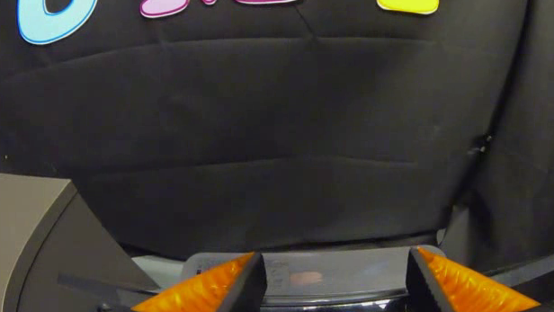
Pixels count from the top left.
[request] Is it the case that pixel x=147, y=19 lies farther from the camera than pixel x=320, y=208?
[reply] No.
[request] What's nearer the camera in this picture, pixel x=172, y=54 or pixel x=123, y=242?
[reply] Pixel x=172, y=54.
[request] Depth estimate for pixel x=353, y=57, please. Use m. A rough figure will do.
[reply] About 0.59 m.
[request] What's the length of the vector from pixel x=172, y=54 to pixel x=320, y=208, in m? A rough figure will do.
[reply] About 0.63 m.
